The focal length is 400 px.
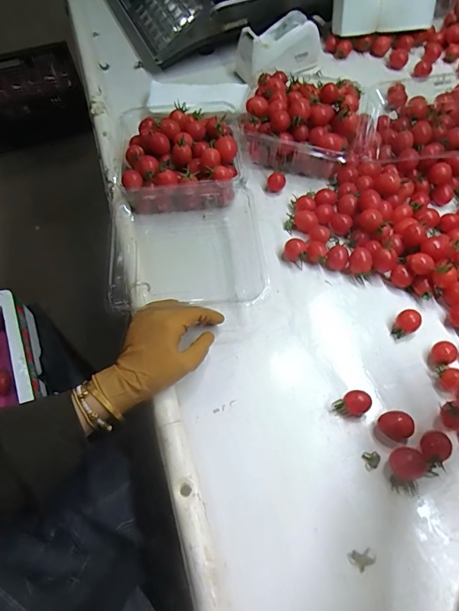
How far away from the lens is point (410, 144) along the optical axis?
0.559 metres

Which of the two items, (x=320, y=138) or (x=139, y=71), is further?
(x=139, y=71)

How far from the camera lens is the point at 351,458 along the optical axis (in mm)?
389

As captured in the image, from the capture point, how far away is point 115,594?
14.40 inches

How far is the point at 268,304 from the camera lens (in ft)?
1.560

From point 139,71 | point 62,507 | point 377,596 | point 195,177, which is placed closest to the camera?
point 377,596

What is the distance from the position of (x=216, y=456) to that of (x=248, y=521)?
0.065 m

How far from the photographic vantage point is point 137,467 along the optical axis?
450mm

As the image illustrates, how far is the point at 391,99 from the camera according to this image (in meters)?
0.631

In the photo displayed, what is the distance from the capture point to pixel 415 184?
0.542m

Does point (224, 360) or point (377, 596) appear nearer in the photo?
point (377, 596)

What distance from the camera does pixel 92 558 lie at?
387 mm

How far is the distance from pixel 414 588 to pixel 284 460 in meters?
0.146

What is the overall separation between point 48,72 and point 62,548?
1.708m

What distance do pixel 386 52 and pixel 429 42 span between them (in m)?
0.079

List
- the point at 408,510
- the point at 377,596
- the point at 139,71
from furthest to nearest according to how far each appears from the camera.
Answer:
the point at 139,71 → the point at 408,510 → the point at 377,596

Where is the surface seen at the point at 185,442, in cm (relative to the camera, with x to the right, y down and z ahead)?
(-4.2, 13.1, 37.8)

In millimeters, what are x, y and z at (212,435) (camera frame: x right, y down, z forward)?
(-18, 133, 404)

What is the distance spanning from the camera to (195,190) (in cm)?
51.0

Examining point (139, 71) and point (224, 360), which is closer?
point (224, 360)

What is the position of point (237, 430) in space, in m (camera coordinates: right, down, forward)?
(0.009, 0.129, 0.407)

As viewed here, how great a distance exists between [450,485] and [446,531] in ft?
0.131

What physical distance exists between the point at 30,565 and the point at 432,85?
2.861 ft
